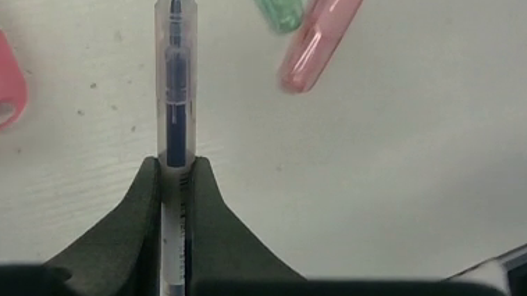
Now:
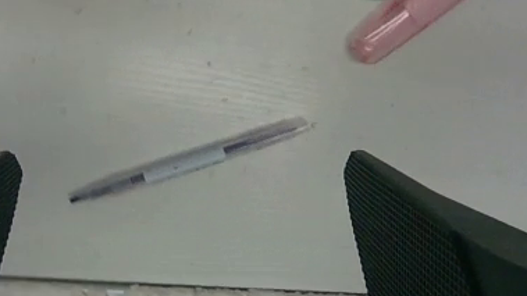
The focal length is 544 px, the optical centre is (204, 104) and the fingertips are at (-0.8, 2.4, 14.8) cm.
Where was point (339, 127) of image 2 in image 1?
[303, 158]
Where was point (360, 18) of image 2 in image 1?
[283, 54]
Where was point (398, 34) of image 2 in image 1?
[319, 54]
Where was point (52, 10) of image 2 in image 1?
out of view
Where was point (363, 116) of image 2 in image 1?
[318, 140]
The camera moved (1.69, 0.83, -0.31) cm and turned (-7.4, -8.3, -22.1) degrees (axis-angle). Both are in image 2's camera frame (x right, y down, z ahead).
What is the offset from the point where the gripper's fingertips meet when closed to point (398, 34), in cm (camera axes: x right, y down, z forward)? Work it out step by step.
Match in image 1: (319, 54)
Lens distortion: small
Without the rotation = (319, 54) rotated by (7.4, 8.3, 22.1) degrees = (430, 46)
Shift in x = 430 - 398 = 32 px
Pixels from centre = 430 - 204 = 226 px
Depth = (focal length * move right - pixels from centre * move ahead) / shift = (544 * 1.69 - 226 * (-0.31)) / 32 = (919.36 - (-70.06)) / 32 = 989.42 / 32 = 30.9 cm
Right of the camera = (x - centre x) * depth / focal length = (398 - 204) * 30.9 / 544 = 11.0 cm
Down from the camera = (y - centre y) * depth / focal length = (34 - 104) * 30.9 / 544 = -4.0 cm
From the fingertips = (right, down, depth) - fingertips = (11.0, -4.0, 30.9) - (-0.8, 2.4, 14.8) = (11.8, -6.4, 16.1) cm
Would the fingertips close on that exact spot? no
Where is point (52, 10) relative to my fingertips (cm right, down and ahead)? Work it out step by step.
Match in image 1: out of view, so can't triangulate
Depth: about 28.6 cm
Right of the camera = (x - centre x) * depth / focal length = (52 - 204) * 28.6 / 544 = -8.0 cm
Down from the camera = (y - centre y) * depth / focal length = (10 - 104) * 28.6 / 544 = -4.9 cm
From the fingertips = (right, down, depth) - fingertips = (-8.0, -4.9, 28.6) - (-0.8, 2.4, 14.8) = (-7.2, -7.3, 13.8) cm
Would the fingertips close on that exact spot? no
